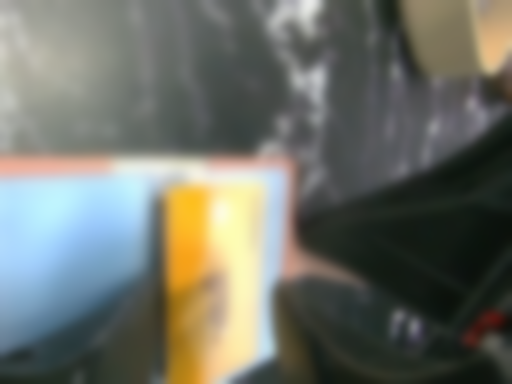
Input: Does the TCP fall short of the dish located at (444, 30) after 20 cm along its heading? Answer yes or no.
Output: No
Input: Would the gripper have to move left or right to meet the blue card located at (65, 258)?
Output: Left
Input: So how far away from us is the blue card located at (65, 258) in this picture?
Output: 12.0 cm
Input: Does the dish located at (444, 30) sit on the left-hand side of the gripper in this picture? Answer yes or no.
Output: No
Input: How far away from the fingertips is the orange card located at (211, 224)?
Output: 2.4 cm
